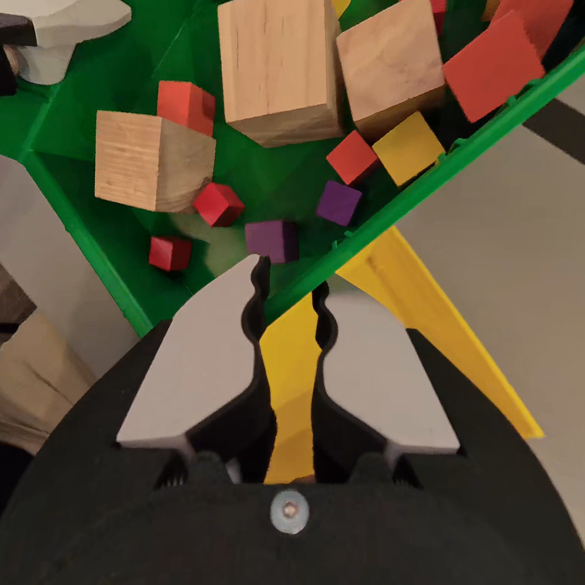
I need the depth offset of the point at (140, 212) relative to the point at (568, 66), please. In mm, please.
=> ~160mm.
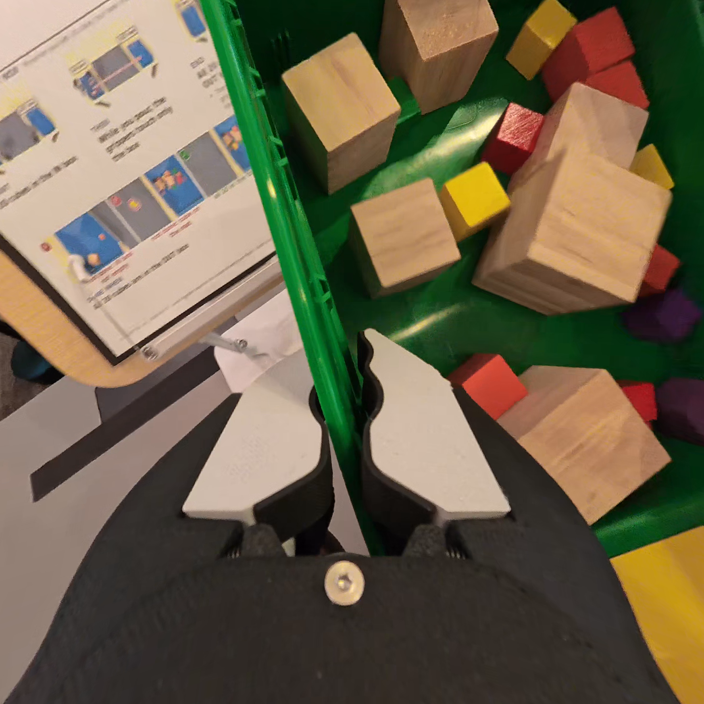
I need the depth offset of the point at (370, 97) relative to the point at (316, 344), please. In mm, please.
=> ~53mm.
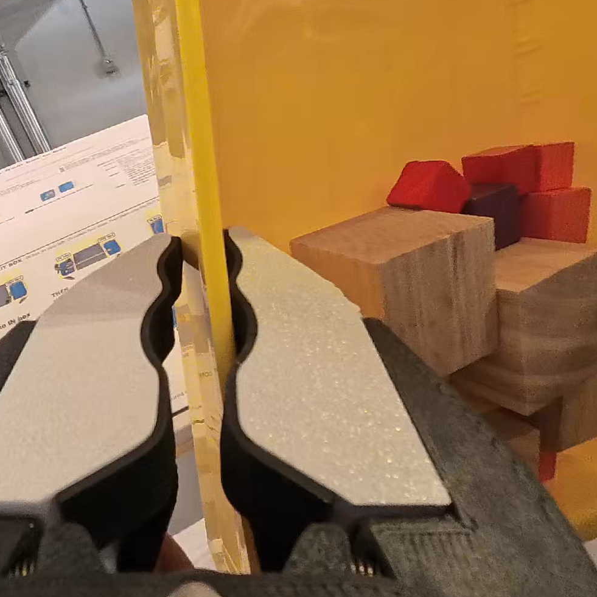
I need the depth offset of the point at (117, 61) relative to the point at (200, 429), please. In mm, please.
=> ~3942mm.
